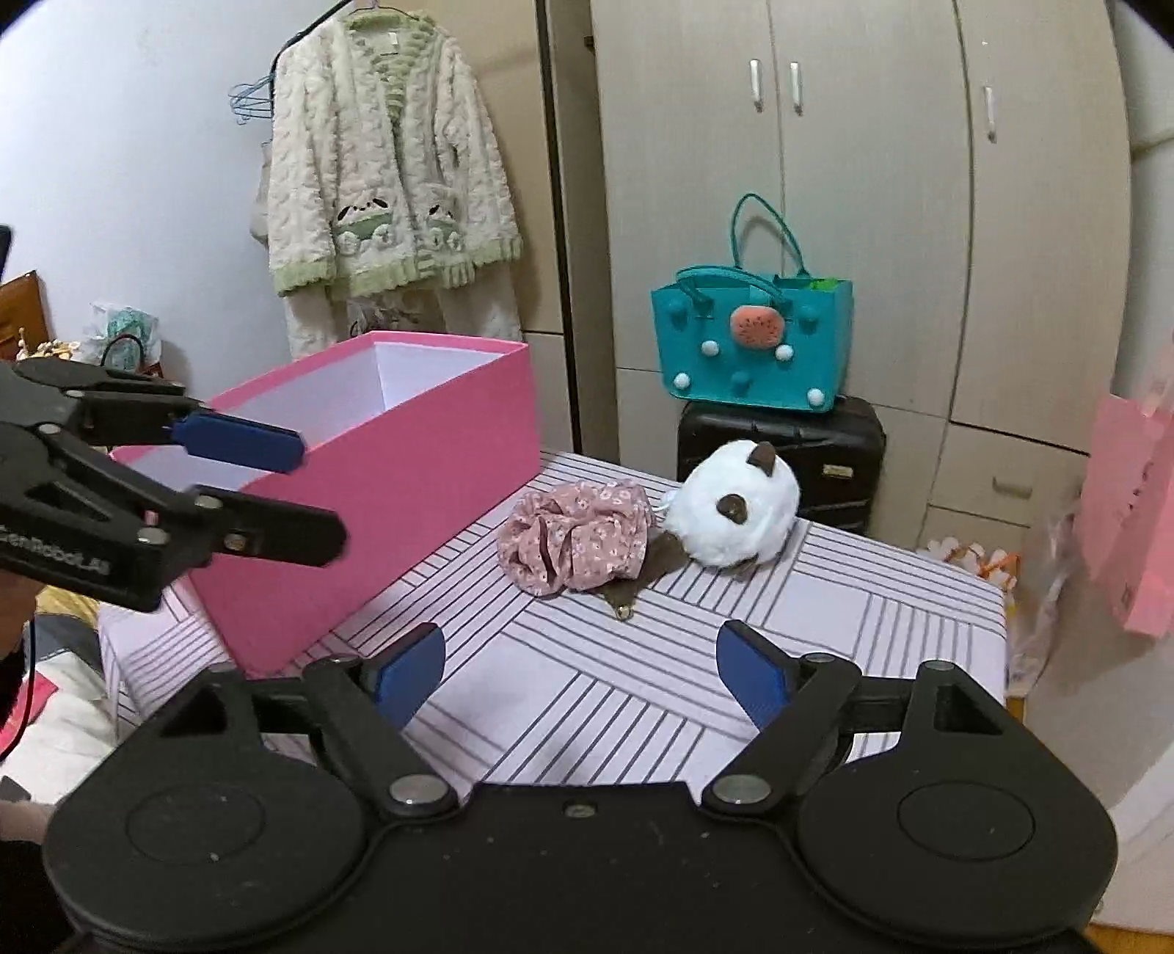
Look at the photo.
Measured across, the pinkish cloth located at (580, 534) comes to 95 millimetres.
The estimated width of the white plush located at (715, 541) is 81 millimetres.
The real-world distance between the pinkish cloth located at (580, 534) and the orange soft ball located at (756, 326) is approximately 592 millimetres.
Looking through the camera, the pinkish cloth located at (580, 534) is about 318 millimetres away.
